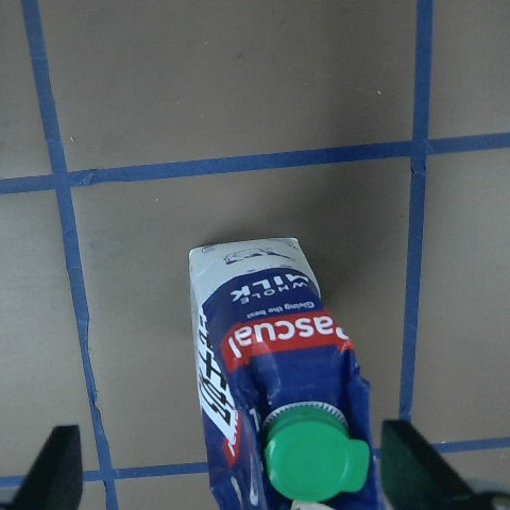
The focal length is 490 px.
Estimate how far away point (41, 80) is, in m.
0.311
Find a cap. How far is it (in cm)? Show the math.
Pixel: (313, 456)
Endpoints: (264, 454), (370, 454)
Apparent size = 370 - 264 = 106 px
Physical size: about 3.6 cm
Depth = focal length * physical size / apparent size = 490 * 3.6 / 106 = 16.6 cm
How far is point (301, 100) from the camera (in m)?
0.315
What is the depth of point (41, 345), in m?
0.367
